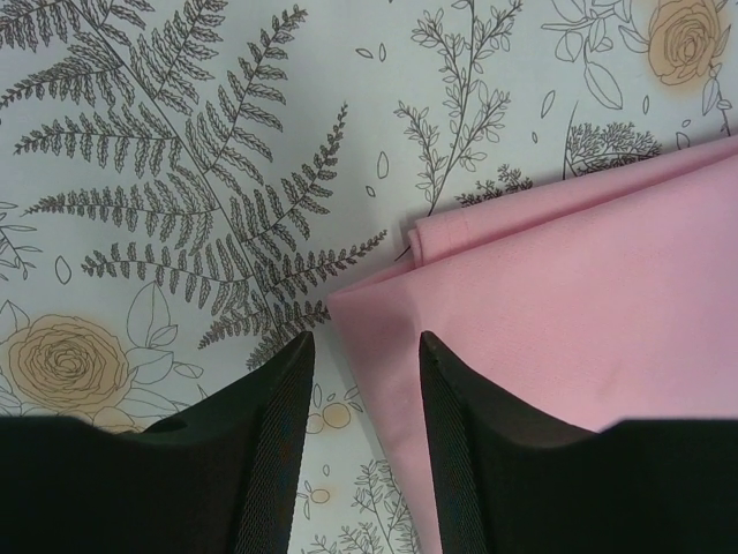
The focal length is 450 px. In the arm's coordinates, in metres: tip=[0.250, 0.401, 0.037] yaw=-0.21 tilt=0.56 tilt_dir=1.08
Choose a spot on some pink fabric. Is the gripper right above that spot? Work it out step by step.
Pink fabric: pixel (582, 291)
Going straight down, the gripper lands at: (363, 334)
Error right in the picture ≈ 0.078 m
Error up in the picture ≈ 0.012 m
Picture right, in the arm's axes = (cos(yaw), sin(yaw)) = (cos(-0.21), sin(-0.21)) = (0.978, -0.208)
Picture up, in the arm's axes = (-sin(yaw), cos(yaw)) = (0.208, 0.978)
Move = error right × picture right + error up × picture up = 0.078 × (0.978, -0.208) + 0.012 × (0.208, 0.978) = (0.079, -0.004) m
New position = tip + move = (0.250, 0.401) + (0.079, -0.004) = (0.329, 0.397) m
Length of the move = √(0.079² + (-0.004)²) = 0.079 m
Lined up (within 0.02 m)? 0.079 ≥ 0.02, so no
